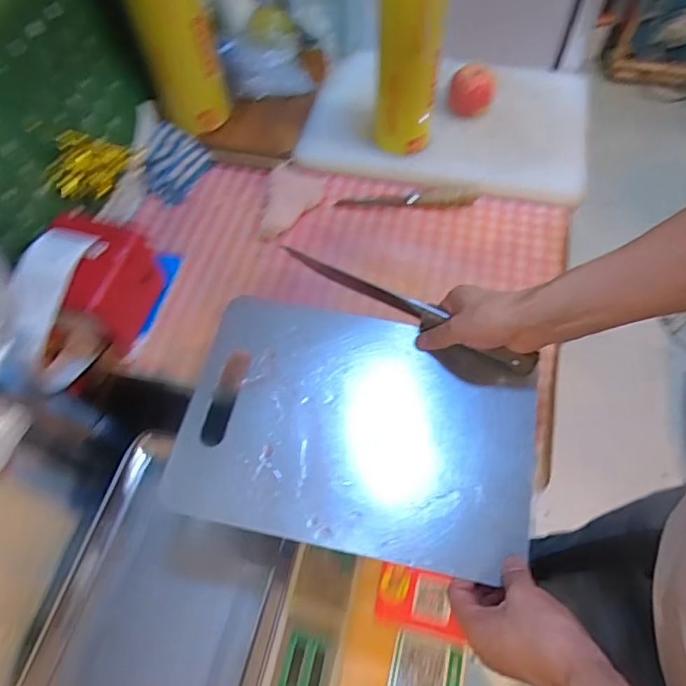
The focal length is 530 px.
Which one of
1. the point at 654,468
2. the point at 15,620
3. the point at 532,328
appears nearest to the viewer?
the point at 532,328

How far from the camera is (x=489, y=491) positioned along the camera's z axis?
48.7cm

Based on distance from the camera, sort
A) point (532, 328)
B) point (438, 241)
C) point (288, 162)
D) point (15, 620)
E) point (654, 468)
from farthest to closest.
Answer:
point (654, 468) > point (288, 162) > point (438, 241) > point (15, 620) > point (532, 328)

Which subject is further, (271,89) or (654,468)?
(654,468)

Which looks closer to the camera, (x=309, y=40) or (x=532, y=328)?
(x=532, y=328)

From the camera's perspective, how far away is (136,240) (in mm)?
650

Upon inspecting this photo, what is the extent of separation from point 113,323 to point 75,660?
36.9 centimetres

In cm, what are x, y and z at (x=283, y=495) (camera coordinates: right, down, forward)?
(-5.4, 14.0, 48.2)

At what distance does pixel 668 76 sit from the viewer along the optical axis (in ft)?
6.908

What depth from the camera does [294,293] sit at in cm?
75.2

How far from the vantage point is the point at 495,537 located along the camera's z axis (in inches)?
18.37

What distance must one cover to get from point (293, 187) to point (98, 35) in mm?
331

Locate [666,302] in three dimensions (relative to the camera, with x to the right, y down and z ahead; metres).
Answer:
(0.271, -0.034, 0.439)

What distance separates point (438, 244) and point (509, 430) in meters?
0.339

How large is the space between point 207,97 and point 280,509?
659 mm

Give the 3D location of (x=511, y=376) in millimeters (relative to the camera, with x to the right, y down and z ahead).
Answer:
(173, 35, 539)

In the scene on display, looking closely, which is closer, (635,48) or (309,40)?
(309,40)

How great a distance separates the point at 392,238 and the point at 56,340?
47.9cm

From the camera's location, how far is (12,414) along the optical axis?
371 mm

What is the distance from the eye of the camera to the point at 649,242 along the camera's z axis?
17.31 inches

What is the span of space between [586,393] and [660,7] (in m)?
1.562

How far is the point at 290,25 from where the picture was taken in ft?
2.905

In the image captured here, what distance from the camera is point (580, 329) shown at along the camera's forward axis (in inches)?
18.47
